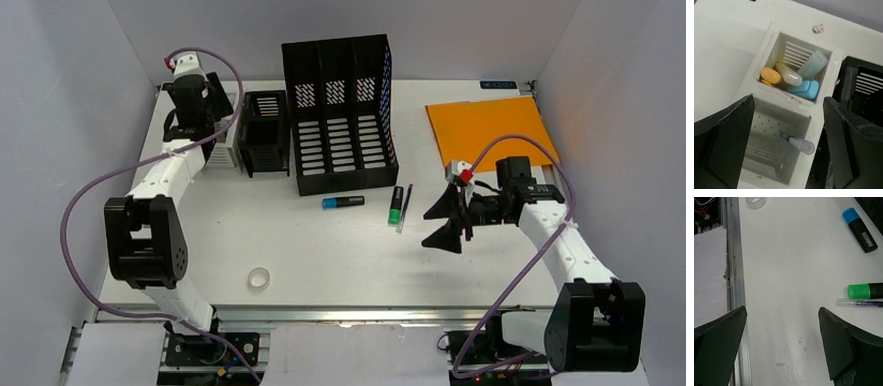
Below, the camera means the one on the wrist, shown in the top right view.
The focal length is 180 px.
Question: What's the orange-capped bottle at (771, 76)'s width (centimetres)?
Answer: 2.6 centimetres.

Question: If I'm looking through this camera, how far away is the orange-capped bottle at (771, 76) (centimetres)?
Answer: 21.4 centimetres.

